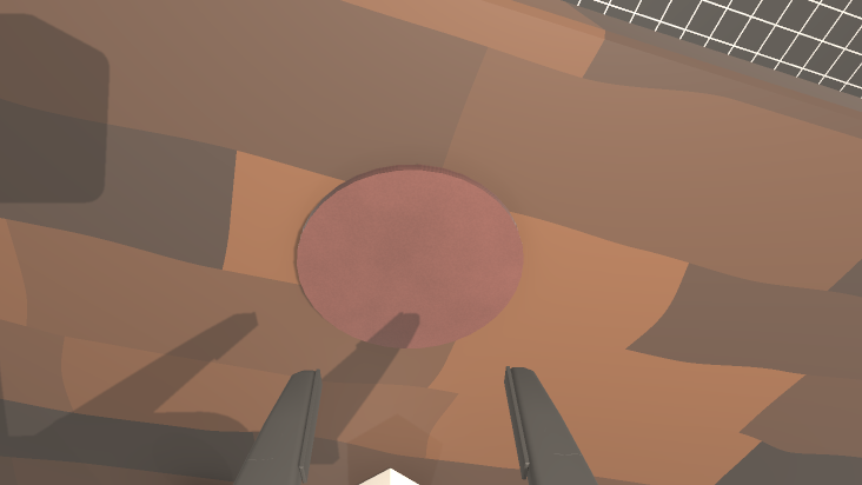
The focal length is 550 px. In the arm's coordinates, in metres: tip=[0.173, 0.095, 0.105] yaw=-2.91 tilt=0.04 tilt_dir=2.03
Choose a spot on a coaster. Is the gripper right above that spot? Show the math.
Coaster: at (410, 257)
Going straight down, the gripper lands at: (409, 243)
Gap right in the picture ≈ 0.001 m
Gap up in the picture ≈ -0.006 m
Picture right, in the arm's axes = (cos(yaw), sin(yaw)) = (cos(-2.91), sin(-2.91)) = (-0.973, -0.230)
Picture up, in the arm's axes = (-sin(yaw), cos(yaw)) = (0.230, -0.973)
Move = gap right × picture right + gap up × picture up = 0.001 × (-0.973, -0.230) + (-0.006) × (0.230, -0.973) = (-0.002, 0.006) m
Goal = tip + move = (0.173, 0.095) + (-0.002, 0.006) = (0.171, 0.101) m
Length of the move = √((-0.002)² + 0.006²) = 0.006 m
Lined up (within 0.02 m)? 0.006 < 0.02, so yes
